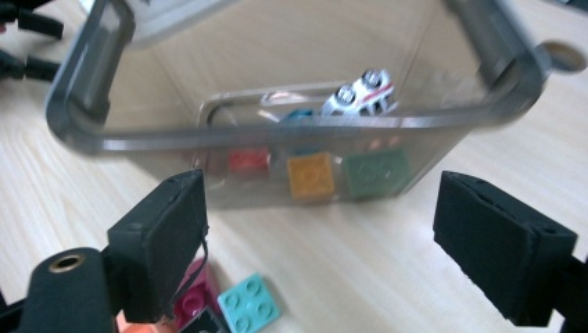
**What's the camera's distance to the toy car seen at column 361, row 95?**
about 24.6 cm

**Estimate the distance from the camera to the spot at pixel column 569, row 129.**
about 27.1 cm

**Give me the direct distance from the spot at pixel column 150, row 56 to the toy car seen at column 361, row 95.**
about 16.9 cm

